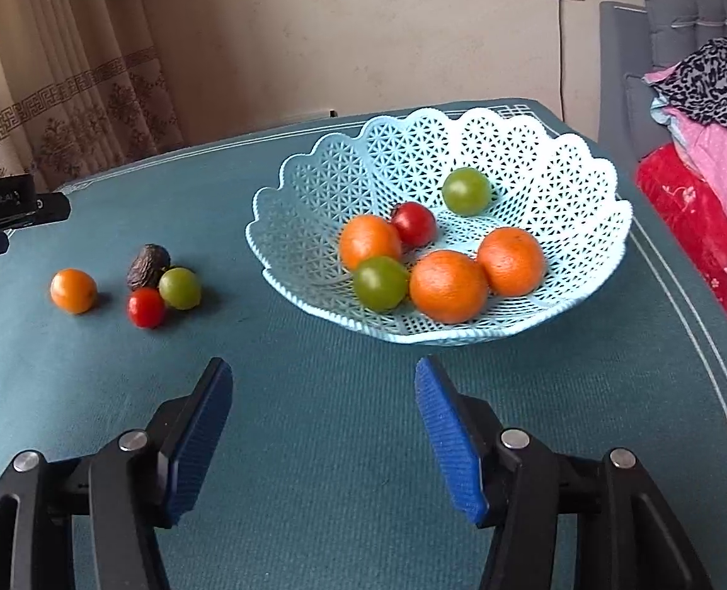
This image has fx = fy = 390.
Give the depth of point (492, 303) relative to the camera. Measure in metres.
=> approx. 0.200 metres
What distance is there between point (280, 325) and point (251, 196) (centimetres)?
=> approx. 17.2 centimetres
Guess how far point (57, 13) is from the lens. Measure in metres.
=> approx. 0.520 metres
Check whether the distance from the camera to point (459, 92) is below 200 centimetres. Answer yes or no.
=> yes
